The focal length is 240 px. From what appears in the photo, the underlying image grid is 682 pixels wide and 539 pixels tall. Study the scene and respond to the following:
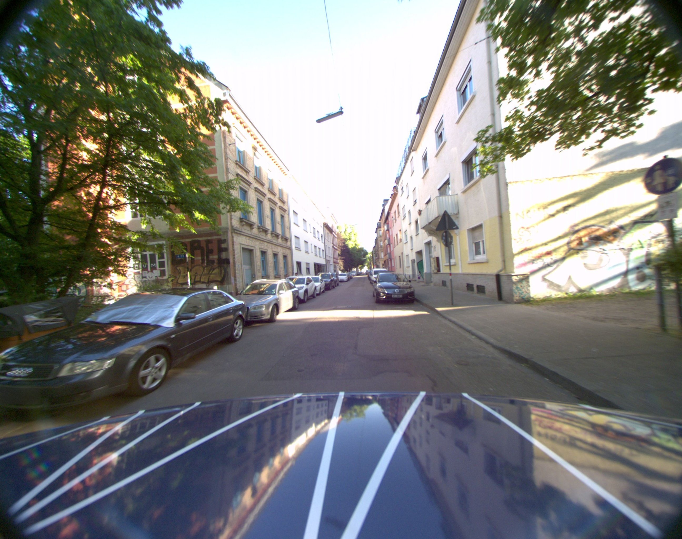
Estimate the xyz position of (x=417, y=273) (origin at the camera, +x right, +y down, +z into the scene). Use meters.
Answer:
(7.14, 0.14, 22.74)

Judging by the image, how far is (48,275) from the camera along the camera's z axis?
25.0ft

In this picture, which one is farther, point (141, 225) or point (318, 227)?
point (318, 227)

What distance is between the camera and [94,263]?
814 cm

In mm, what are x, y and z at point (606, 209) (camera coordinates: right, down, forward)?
(8219, -1959, 7461)

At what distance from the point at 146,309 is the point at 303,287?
370 inches

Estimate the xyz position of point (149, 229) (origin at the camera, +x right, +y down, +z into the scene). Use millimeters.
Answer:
(-8939, -1989, 11096)

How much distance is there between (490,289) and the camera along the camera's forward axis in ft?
29.7

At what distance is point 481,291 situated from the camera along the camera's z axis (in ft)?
32.2

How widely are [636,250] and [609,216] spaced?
130cm

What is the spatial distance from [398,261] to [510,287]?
2704 centimetres

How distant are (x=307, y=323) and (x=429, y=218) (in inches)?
366

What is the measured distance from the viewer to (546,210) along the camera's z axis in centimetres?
762

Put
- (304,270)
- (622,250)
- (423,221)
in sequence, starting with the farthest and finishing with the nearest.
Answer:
(304,270)
(423,221)
(622,250)

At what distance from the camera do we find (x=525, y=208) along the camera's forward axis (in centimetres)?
768

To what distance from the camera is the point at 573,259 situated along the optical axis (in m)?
7.56

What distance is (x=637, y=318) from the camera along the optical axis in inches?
216

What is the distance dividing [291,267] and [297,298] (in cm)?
1232

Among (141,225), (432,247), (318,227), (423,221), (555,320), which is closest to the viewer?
(555,320)

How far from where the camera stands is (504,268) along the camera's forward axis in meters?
8.26

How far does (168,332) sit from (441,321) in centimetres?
689

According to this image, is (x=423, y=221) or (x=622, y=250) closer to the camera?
(x=622, y=250)

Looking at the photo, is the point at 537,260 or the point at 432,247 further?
the point at 432,247
